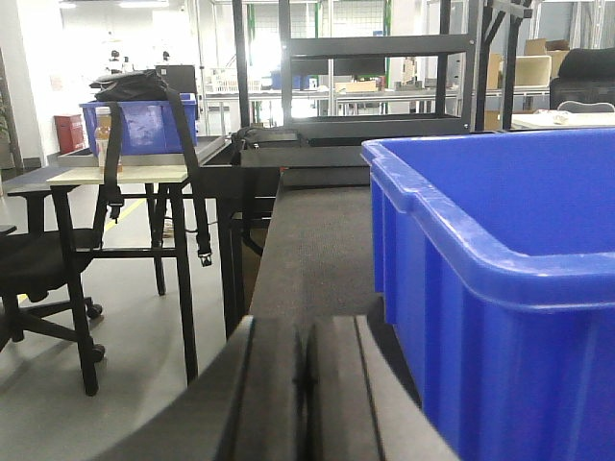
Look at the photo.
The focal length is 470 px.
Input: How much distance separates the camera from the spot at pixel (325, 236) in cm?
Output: 72
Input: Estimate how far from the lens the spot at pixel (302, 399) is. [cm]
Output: 8
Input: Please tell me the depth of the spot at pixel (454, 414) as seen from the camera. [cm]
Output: 25
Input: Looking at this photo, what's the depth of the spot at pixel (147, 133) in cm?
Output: 151
